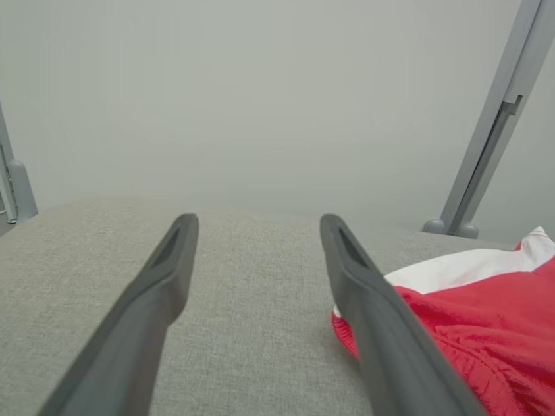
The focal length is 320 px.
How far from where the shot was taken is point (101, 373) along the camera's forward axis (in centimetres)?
5.6

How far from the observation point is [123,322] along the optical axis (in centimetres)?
6.5

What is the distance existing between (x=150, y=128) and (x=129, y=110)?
0.177ft

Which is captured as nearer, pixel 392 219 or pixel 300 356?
pixel 300 356

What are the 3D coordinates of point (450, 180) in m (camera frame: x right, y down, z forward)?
(0.345, -0.055, 0.649)

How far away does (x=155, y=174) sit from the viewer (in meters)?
0.72

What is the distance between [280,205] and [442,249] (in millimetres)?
398

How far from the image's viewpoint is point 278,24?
0.55 meters

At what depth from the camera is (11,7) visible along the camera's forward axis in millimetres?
582

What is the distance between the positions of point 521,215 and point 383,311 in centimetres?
76.7

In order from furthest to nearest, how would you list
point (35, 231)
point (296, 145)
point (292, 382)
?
1. point (296, 145)
2. point (35, 231)
3. point (292, 382)

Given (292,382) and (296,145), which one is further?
(296,145)

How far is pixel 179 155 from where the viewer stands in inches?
27.30

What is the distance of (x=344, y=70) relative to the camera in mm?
572

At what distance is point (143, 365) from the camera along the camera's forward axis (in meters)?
0.06

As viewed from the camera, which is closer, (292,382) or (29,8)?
(292,382)

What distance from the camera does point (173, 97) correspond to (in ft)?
2.08

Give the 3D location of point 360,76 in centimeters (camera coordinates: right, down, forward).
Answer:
(14.8, -23.5, 57.4)

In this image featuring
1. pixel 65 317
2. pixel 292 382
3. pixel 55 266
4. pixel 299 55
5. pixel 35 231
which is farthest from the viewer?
pixel 299 55

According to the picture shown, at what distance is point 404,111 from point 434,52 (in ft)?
0.35

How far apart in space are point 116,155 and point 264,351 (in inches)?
25.36

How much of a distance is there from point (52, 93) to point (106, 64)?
0.512ft

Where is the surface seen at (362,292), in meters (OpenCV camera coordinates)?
(0.020, 0.020, 0.076)
